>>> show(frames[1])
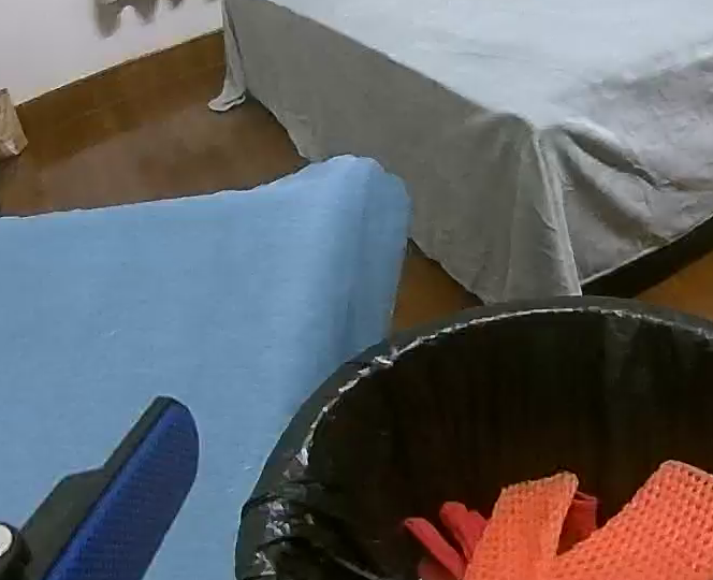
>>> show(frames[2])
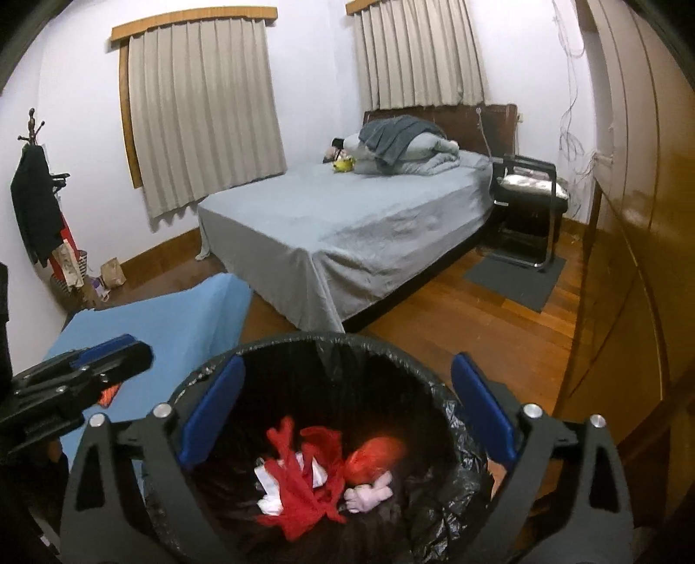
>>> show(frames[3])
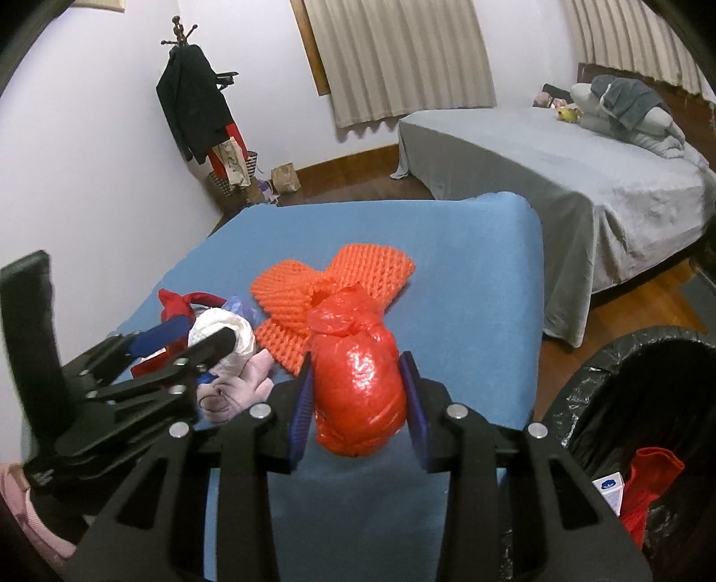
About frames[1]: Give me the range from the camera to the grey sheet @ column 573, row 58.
0.903 meters
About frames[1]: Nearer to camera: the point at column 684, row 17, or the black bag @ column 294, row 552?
the black bag @ column 294, row 552
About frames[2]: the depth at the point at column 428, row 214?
1.152 meters
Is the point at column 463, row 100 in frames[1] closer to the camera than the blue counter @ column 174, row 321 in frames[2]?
no
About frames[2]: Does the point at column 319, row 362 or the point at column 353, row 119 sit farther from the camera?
the point at column 353, row 119
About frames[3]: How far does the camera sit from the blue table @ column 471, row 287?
0.239 meters
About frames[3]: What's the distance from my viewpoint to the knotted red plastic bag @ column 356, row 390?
0.095 meters
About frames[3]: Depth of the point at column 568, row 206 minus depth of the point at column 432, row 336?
0.294 meters
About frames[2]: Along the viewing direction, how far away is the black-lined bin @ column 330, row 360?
0.323 meters
